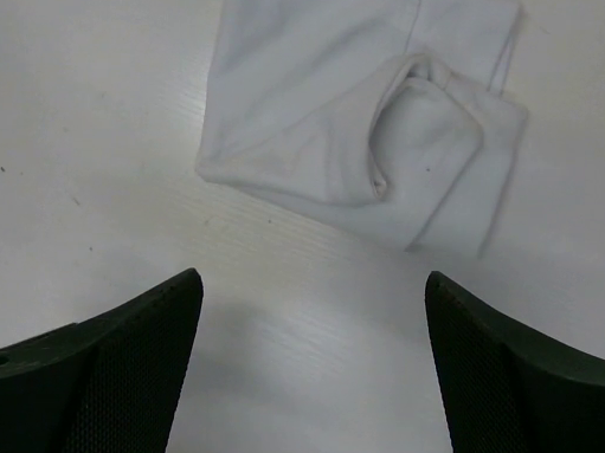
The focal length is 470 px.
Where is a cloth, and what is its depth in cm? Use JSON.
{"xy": [358, 114], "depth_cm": 27.8}
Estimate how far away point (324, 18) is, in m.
0.330
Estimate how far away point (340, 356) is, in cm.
36.0
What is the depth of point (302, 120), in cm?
31.8
